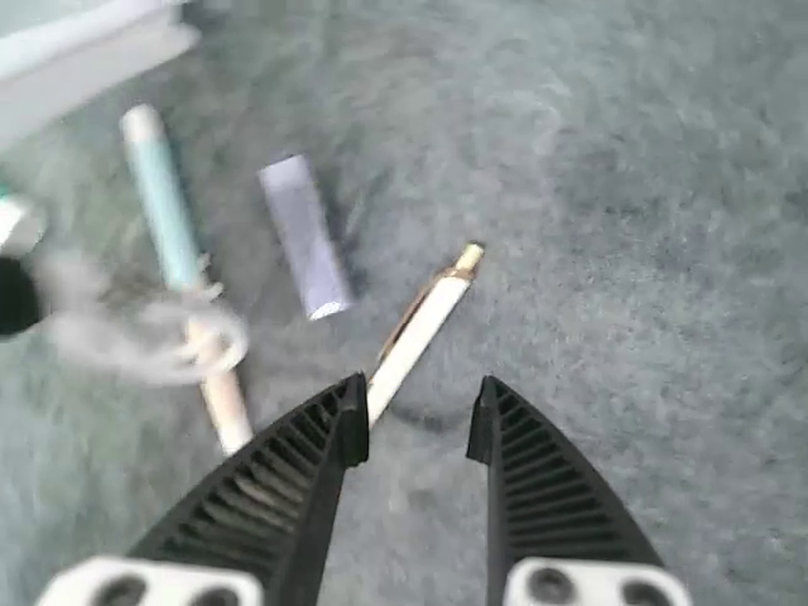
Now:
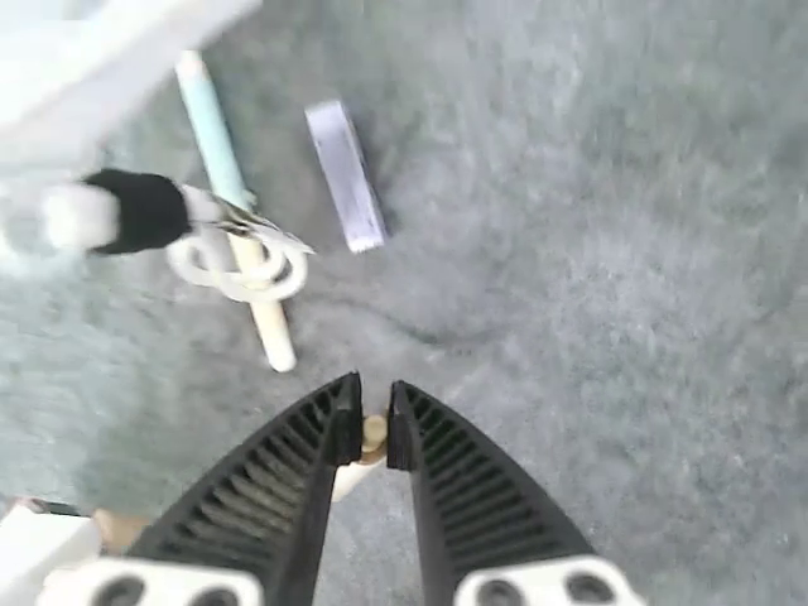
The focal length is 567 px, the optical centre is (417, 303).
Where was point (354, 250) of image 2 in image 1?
[314, 315]
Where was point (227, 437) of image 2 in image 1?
hidden
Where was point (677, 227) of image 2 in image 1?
[681, 280]
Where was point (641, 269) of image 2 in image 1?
[645, 328]
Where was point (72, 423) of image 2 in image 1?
[12, 519]
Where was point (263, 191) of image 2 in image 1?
[219, 253]
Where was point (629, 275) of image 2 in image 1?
[630, 336]
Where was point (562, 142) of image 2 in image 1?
[546, 190]
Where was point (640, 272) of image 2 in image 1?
[643, 331]
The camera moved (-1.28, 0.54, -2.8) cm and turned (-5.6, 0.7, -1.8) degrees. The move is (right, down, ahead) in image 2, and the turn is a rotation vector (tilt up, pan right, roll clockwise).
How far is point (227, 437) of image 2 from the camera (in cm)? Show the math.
Same point in image 1: hidden, so can't triangulate
Depth by eye ~ 27.7 cm
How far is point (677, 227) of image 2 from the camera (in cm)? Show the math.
Same point in image 1: (681, 280)
Lens distortion: small
Without the rotation = (681, 280) rotated by (5.6, -0.7, 1.8) degrees = (676, 233)
Disparity in y = 233 - 227 = 6 px, too small to triangulate
Depth by eye ~ 24.0 cm
